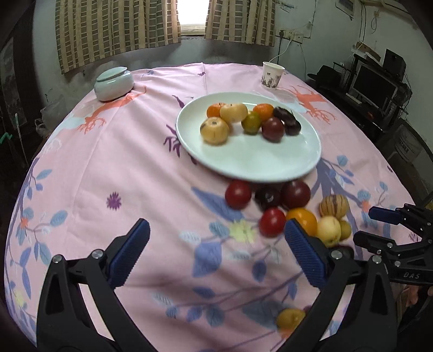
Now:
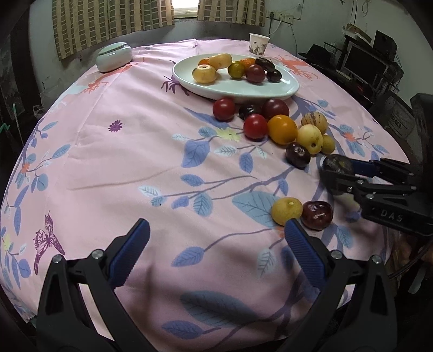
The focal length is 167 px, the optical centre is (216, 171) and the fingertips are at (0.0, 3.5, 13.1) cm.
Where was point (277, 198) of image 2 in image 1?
[285, 306]
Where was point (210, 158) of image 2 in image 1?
[222, 270]
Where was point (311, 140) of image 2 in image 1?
[330, 239]
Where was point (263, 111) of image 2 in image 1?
[282, 196]
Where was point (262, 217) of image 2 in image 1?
[269, 321]
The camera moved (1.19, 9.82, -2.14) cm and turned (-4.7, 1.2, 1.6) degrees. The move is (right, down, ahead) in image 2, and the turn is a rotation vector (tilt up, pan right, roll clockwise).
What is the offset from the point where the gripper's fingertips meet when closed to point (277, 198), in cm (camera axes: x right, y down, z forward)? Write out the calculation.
Match in image 1: (285, 306)
Lens distortion: too large to triangulate
Estimated depth ~ 15.4 cm
Right of the camera ~ 6.0 cm
Down from the camera ~ 2.6 cm
From the fingertips = (right, down, depth) - fingertips = (6.0, 2.6, 15.4) - (0.0, 3.5, 13.1) = (6.0, -0.9, 2.3) cm
Is that point where the fingertips would close? no
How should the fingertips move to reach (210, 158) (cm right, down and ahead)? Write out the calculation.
Match in image 1: (222, 270)
Lens distortion: too large to triangulate
Estimated depth ~ 17.9 cm
Right of the camera = (x - centre x) * depth / focal length = (210 - 216) * 17.9 / 167 = -0.6 cm
Down from the camera = (y - centre y) * depth / focal length = (158 - 171) * 17.9 / 167 = -1.4 cm
From the fingertips = (right, down, depth) - fingertips = (-0.6, -1.4, 17.9) - (0.0, 3.5, 13.1) = (-0.6, -4.9, 4.8) cm
Is that point where the fingertips would close? no
